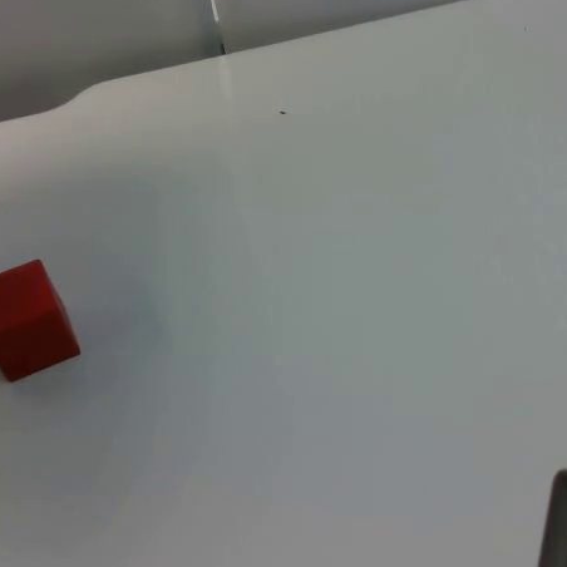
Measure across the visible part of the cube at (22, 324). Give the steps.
Real size: about 6.8 cm
Opposite edges: (1, 272), (40, 369)
Apparent size = sqrt((40 - 1)^2 + (369 - 272)^2) = 105 px
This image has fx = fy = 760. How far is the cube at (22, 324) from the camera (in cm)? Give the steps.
Depth = focal length * real size / apparent size = 760 * 6.8 / 105 = 49.2 cm
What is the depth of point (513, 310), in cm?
51.4
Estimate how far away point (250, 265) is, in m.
0.563
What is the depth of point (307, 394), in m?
0.483
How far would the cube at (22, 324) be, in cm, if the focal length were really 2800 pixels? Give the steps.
Depth = focal length * real size / apparent size = 2800 * 6.8 / 105 = 181.3 cm
